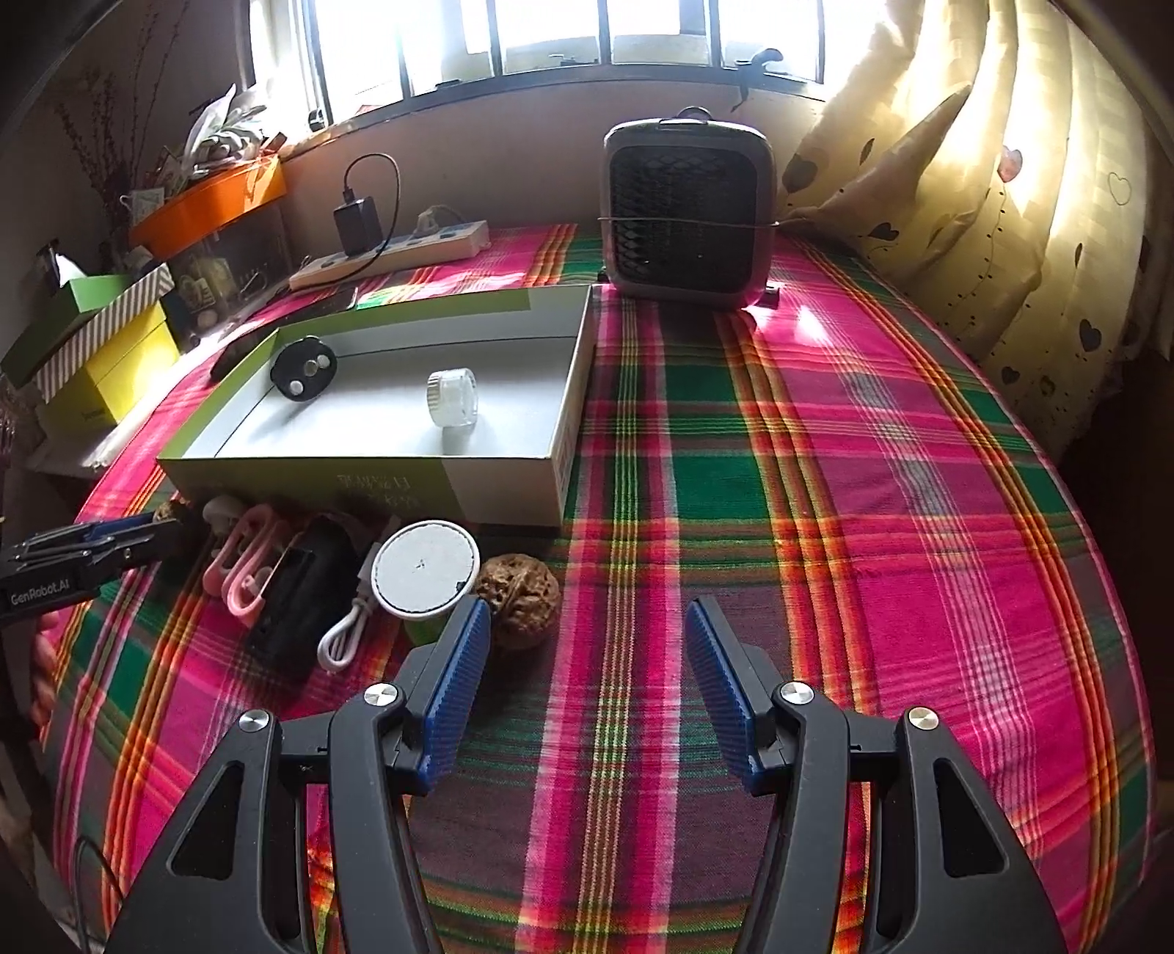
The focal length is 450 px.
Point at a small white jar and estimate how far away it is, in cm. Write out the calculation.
Position in the image: (452, 396)
Edge pixels: (426, 401), (477, 396)
Size in pixels = √((477 - 426)² + (401 - 396)²) = 51 px
Actual size ≈ 2.4 cm
Distance = focal length × actual size / size in pixels = 450 × 2.4 / 51 = 21.2 cm
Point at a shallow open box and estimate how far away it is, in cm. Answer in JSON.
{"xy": [367, 481], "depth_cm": 15.4}
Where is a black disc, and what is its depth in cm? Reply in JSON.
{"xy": [303, 367], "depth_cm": 24.4}
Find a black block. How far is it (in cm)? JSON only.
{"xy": [301, 595], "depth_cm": 13.2}
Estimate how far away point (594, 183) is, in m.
0.48
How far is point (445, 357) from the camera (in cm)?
26.2
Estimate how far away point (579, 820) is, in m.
0.10
